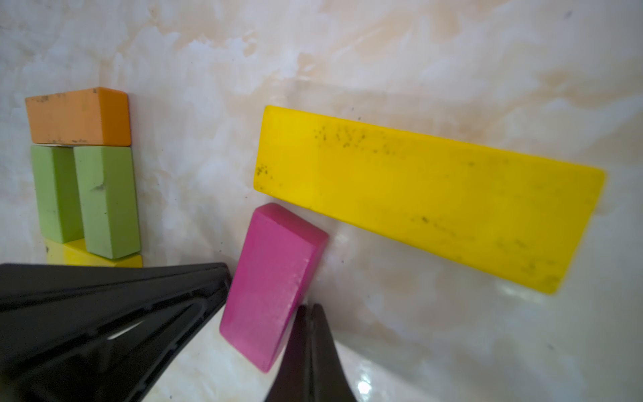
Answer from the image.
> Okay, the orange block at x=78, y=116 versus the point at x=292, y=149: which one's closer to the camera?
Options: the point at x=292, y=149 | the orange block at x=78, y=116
the point at x=292, y=149
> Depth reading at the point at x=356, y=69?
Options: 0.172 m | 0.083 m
0.083 m
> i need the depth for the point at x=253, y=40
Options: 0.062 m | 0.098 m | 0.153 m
0.098 m
